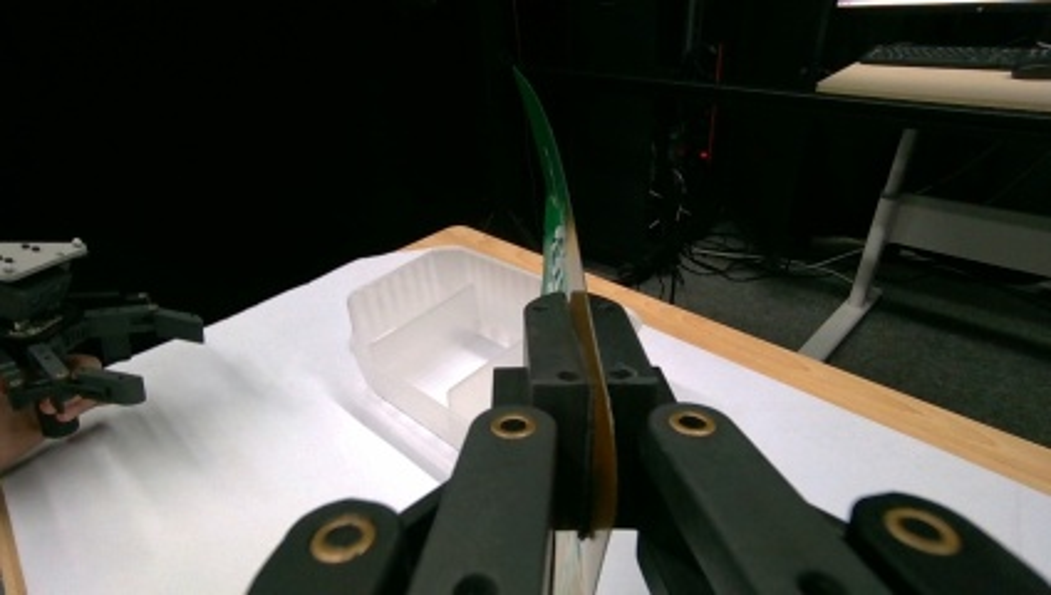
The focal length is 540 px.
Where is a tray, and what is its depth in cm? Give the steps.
Location: (427, 338)
Endpoints: (387, 399), (484, 255)
Size in the image = √((484 − 387)² + (399 − 255)²) = 174 px
Actual size ≈ 16.1 cm
Depth = focal length × actual size ÷ size in the image = 540 × 16.1 ÷ 174 = 50.0 cm
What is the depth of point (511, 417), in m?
0.071
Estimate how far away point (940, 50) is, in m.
1.221
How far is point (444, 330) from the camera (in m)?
0.522
